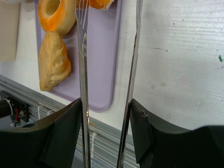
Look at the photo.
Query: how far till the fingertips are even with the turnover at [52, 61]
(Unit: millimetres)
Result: 103 millimetres.
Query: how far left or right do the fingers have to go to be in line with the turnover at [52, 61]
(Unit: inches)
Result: 3.9 inches to the left.
